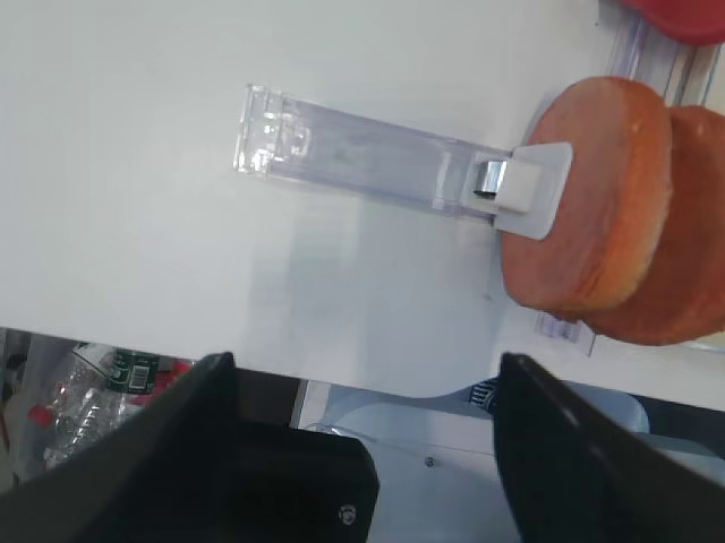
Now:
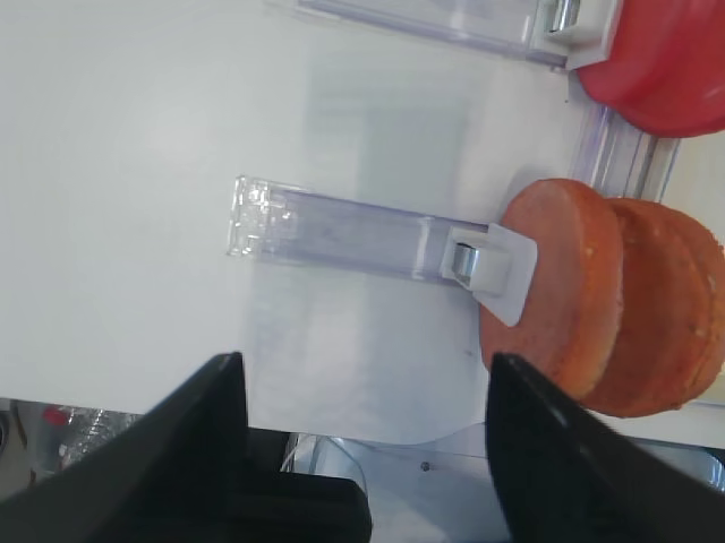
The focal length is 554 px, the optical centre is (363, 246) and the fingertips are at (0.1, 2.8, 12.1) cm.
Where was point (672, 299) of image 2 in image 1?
[718, 201]
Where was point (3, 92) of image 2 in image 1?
out of view
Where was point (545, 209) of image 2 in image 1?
[581, 107]
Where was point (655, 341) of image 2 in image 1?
[699, 249]
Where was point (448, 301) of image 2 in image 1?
[467, 236]
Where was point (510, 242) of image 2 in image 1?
[539, 154]
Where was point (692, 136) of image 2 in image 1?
out of view
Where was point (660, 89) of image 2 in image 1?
out of view
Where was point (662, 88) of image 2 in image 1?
out of view
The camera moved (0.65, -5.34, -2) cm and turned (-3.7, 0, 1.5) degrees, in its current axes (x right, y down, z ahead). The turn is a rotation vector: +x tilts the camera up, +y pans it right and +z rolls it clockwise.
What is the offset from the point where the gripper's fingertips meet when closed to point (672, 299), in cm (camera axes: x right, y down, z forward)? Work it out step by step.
Same point in image 1: (718, 201)
Lens distortion: small
Without the rotation = (718, 201) rotated by (3.7, 0, -1.5) degrees = (719, 155)
Parallax in y = 155 - 299 = -144 px
Pixels from centre = 155 - 246 = -91 px
Depth = (focal length × move down - pixels from centre × move ahead) / parallax = (554 × (-5.34) - (-91) × (-2)) / (-144) = (-2958.36 - 182) / (-144) = -3140.36 / (-144) = 21.8 cm
Right of the camera ≈ 12.0 cm
Down from the camera ≈ 2.0 cm
From the fingertips = (right, down, depth) - fingertips = (12.0, 2.0, 21.8) - (0.1, 2.8, 12.1) = (11.9, -0.8, 9.7) cm
Between the fingers? no
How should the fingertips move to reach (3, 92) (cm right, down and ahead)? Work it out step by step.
Same point in image 1: out of view, so can't triangulate
Depth by eye ≈ 24.6 cm
Right of the camera ≈ -15.8 cm
Down from the camera ≈ -6.8 cm
From the fingertips = (right, down, depth) - fingertips = (-15.8, -6.8, 24.6) - (0.1, 2.8, 12.1) = (-15.9, -9.6, 12.5) cm
Between the fingers? no
